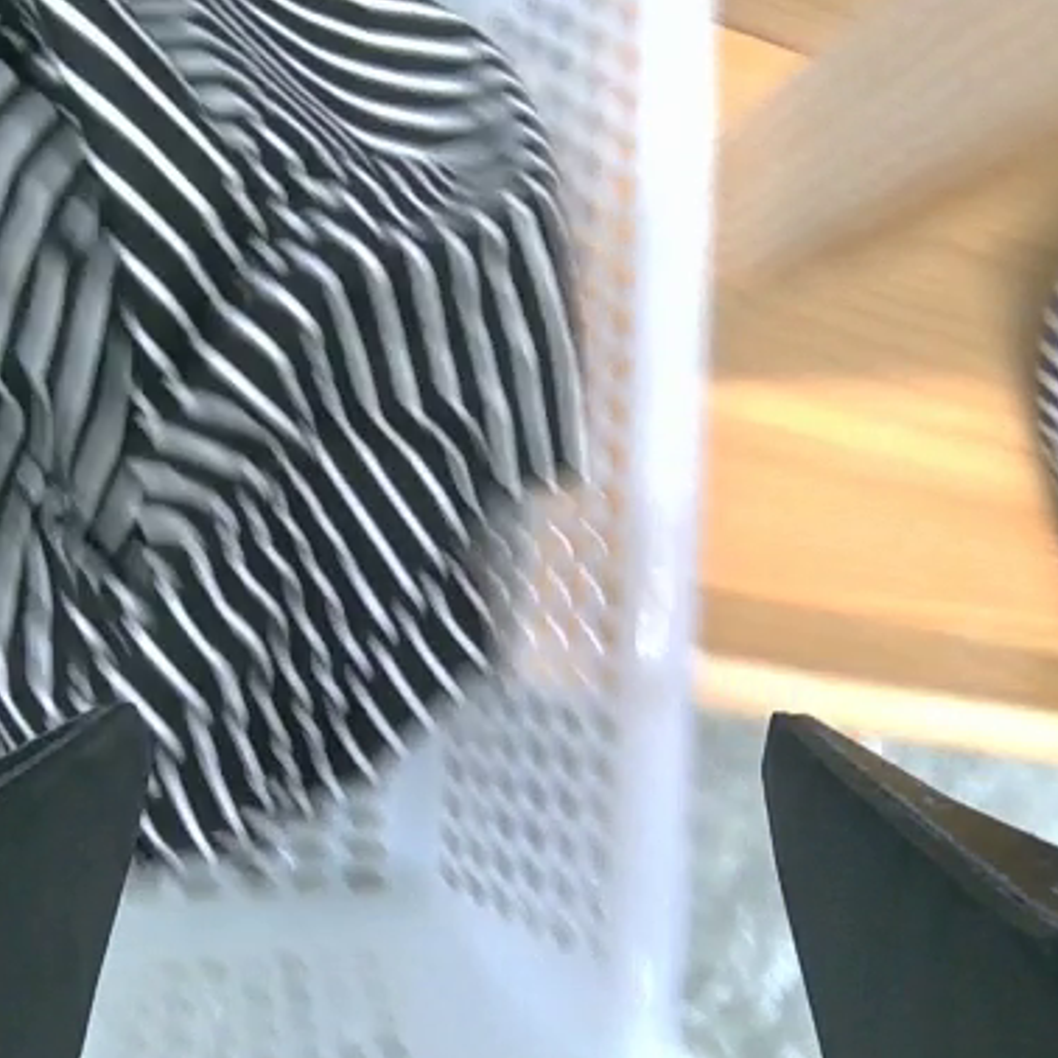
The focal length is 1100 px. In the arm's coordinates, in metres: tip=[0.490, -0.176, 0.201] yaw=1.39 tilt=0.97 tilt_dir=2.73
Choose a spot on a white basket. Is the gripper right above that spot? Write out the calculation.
White basket: at (393, 1031)
Spot straight below the gripper: (321, 698)
Error right in the image ≈ 0.034 m
Error up in the image ≈ -0.105 m
Image right, in the arm's axes = (cos(yaw), sin(yaw)) = (cos(1.39), sin(1.39)) = (0.180, 0.984)
Image up, in the arm's axes = (-sin(yaw), cos(yaw)) = (-0.984, 0.180)
Move = error right · image right + error up · image up = 0.034 · (0.180, 0.984) + (-0.105) · (-0.984, 0.180) = (0.109, 0.015) m
Target = tip + move = (0.490, -0.176) + (0.109, 0.015) = (0.599, -0.161) m
Length of the move = √(0.109² + 0.015²) = 0.110 m
Lined up (within 0.02 m)? 0.110 ≥ 0.02, so no
